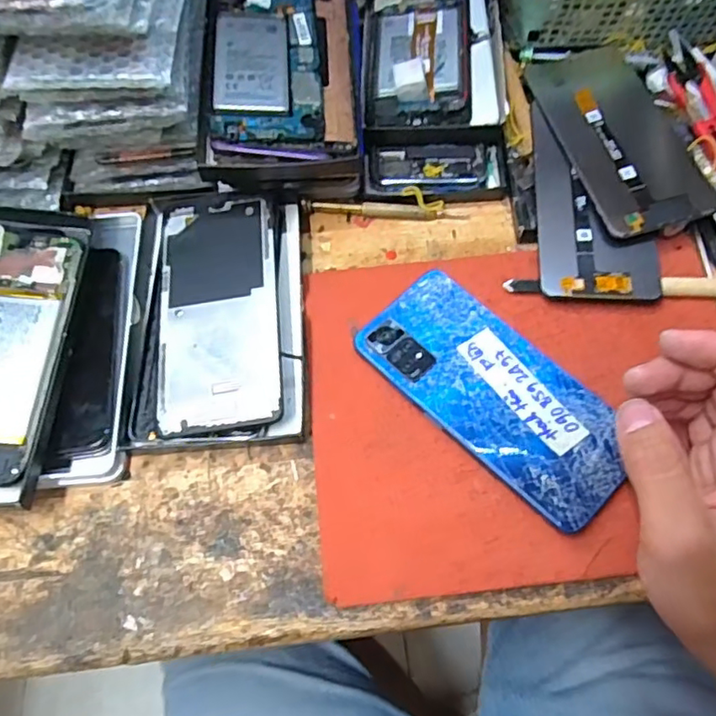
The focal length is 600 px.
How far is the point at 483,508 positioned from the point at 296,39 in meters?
0.314

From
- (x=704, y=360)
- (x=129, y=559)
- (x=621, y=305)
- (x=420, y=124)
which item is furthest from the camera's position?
(x=420, y=124)

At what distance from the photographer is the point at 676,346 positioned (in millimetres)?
262

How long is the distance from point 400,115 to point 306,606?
0.314 metres

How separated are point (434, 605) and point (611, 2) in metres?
0.414

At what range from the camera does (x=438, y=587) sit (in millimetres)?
299

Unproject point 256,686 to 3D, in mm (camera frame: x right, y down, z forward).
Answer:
(-84, 270, 487)

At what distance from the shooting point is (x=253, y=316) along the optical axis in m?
0.360

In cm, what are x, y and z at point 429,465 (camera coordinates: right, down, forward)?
(4.0, 6.0, 32.8)

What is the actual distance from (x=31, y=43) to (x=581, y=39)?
1.214 feet

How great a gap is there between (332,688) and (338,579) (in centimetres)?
25.0

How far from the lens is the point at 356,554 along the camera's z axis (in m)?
0.306

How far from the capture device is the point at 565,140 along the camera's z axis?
1.303 feet

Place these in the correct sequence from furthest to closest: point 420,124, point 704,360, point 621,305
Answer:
point 420,124 → point 621,305 → point 704,360

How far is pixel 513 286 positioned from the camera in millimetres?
370

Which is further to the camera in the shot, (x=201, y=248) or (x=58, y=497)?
(x=201, y=248)

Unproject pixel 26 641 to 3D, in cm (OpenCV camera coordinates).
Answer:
(-16.7, 14.3, 30.3)

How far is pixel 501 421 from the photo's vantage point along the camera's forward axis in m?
0.326

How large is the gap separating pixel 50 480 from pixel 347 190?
0.260 meters

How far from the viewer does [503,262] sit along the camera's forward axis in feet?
1.273

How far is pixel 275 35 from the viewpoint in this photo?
1.274 ft

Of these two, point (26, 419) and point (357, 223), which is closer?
point (26, 419)

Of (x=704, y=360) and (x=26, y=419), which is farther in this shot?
(x=26, y=419)
